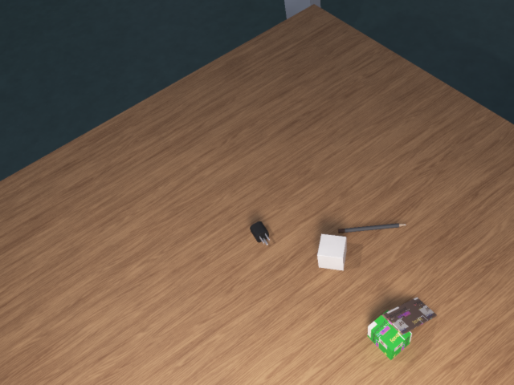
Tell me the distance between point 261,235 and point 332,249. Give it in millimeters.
154 millimeters.
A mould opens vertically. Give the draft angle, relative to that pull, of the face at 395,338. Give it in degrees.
90 deg.
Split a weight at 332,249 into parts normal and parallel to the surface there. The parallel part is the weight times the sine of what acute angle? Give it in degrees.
0 deg.
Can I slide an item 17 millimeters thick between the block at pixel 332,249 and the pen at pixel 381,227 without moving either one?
Yes.
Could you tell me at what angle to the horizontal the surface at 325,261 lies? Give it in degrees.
90 deg.
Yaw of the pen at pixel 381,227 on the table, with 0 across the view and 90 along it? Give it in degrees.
1 deg.
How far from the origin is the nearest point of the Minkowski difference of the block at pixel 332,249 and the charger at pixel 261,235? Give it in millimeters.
105 millimeters.
